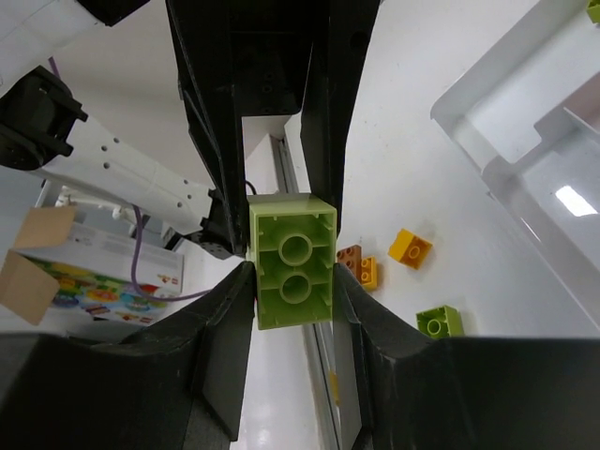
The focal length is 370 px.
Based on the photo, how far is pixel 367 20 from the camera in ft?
0.454

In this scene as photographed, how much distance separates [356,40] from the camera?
142 millimetres

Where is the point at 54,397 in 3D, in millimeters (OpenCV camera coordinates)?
(-26, 18, 37)

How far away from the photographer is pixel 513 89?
364 millimetres

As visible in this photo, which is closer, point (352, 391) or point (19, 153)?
point (352, 391)

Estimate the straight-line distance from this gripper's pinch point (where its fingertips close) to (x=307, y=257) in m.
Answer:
0.010

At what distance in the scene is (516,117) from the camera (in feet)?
1.152

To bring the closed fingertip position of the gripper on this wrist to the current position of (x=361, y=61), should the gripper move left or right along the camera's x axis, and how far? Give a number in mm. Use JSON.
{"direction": "right", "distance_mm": 27}

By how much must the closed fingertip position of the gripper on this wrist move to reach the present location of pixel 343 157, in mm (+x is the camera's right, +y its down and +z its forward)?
(20, -46, 3)

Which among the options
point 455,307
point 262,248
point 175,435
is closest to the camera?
point 175,435

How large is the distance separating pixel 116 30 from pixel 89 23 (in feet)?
1.498

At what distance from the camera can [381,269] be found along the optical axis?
1.383 ft

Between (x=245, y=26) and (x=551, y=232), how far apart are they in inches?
10.74

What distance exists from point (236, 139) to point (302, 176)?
0.506 meters

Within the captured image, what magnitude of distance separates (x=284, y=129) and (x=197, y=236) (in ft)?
1.209

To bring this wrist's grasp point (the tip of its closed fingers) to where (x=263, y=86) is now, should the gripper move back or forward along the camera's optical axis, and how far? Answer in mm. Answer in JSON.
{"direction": "forward", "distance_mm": 33}

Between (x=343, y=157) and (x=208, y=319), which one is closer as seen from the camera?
(x=208, y=319)

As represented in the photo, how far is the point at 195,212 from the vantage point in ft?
1.620

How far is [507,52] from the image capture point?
35.8 centimetres

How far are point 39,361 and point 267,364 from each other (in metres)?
0.521

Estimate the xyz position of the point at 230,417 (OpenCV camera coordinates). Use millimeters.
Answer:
(-21, 53, 100)

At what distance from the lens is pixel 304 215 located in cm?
14.5

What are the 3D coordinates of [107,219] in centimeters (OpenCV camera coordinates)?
(-80.1, -1.0, 145.6)

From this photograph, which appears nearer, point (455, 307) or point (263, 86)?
point (263, 86)

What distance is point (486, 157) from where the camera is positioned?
36.2cm

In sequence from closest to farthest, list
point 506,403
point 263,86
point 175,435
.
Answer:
point 506,403
point 175,435
point 263,86

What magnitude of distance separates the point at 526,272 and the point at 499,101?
181 mm
